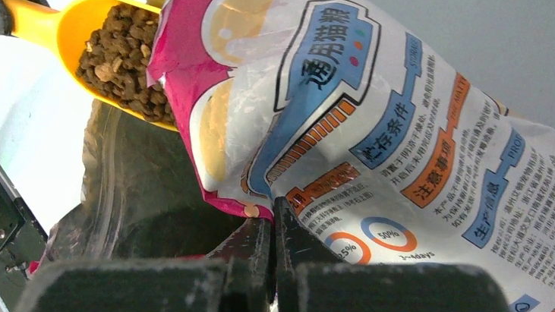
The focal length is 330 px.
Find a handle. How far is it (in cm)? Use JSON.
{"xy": [36, 18], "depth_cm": 18.9}
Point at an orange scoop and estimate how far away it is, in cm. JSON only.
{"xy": [55, 29], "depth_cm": 18.4}
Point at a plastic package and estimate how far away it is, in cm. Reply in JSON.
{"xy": [331, 118], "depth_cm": 10.5}
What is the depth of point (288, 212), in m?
0.118
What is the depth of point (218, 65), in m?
0.111
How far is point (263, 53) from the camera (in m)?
0.108
